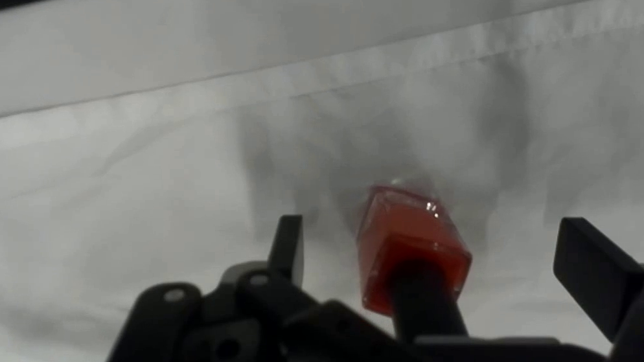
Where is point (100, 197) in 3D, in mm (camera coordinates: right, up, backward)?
(-82, -6, -180)

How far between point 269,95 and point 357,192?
0.048 metres

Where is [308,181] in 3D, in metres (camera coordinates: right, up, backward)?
(-0.005, 0.000, -0.177)

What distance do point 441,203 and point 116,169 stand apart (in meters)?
0.121

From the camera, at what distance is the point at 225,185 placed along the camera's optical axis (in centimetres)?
17.8

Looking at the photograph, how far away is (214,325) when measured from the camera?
4.42 inches

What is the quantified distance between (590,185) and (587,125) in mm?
23

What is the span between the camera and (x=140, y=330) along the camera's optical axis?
0.322 ft

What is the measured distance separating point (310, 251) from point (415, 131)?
61mm

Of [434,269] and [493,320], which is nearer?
[434,269]

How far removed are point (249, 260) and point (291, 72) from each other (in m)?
0.074

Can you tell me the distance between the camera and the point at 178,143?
0.173 metres

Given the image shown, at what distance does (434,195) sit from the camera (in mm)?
177

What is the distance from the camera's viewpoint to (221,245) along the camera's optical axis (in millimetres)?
185

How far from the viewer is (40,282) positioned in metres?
0.190

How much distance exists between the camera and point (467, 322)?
0.635ft

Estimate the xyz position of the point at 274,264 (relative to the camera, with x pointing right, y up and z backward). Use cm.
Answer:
(-1.2, -2.2, -12.7)

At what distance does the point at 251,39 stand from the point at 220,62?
0.044 feet

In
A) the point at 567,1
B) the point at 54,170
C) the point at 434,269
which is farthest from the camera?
the point at 54,170

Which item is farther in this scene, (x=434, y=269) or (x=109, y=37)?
(x=109, y=37)

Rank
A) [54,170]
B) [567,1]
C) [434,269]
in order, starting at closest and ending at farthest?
[434,269] < [567,1] < [54,170]

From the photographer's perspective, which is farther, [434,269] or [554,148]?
[554,148]

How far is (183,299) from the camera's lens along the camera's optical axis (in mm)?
108
